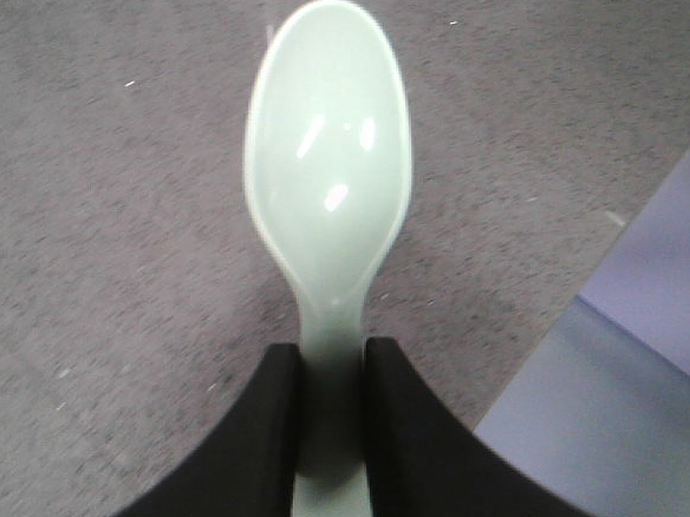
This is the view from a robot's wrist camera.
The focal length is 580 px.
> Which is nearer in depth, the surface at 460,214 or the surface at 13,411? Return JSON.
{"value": "surface at 13,411"}
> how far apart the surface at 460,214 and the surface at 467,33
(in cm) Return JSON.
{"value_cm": 18.6}
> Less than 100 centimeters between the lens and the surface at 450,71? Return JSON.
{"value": true}
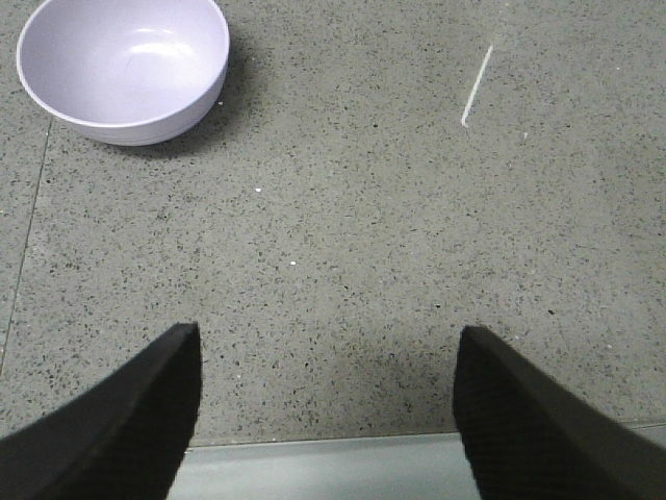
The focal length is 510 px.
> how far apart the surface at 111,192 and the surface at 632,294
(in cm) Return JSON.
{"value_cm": 35.5}
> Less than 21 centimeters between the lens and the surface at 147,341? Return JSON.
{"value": false}
